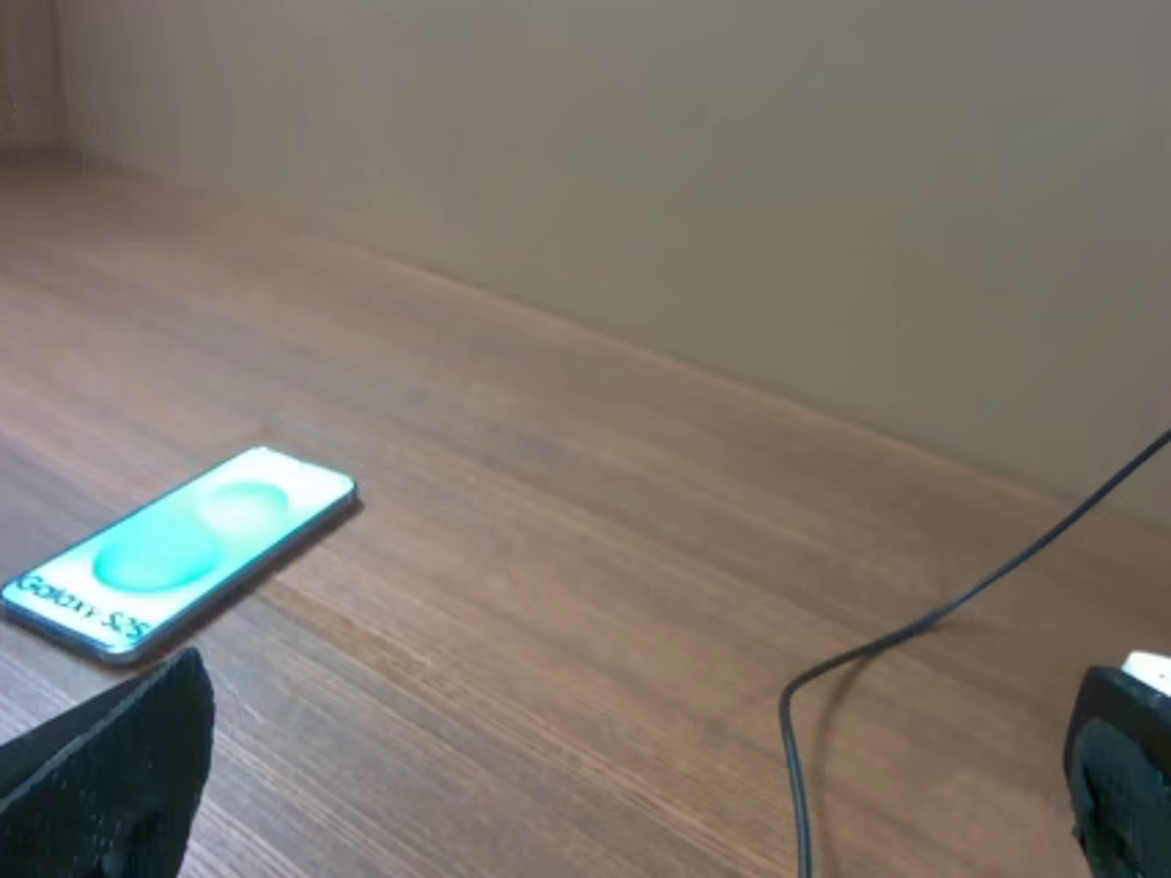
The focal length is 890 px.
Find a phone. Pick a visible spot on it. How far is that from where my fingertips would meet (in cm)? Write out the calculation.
Where the fingertips would meet: pixel (639, 708), depth ~ 9.5 cm
Phone: pixel (122, 588), depth ~ 35.4 cm
Ahead = object depth - fingertip depth = 35.4 - 9.5 = 25.9 cm
Right of the fingertips ~ -20.8 cm
Down from the fingertips ~ 4.8 cm
Total distance = sqrt(ahead**2 + right**2 + down**2) = sqrt(25.9**2 + (-20.8)**2 + 4.8**2) = 33.6 cm
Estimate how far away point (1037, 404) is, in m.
0.580
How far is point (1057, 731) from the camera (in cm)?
38.0
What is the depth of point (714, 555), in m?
0.457
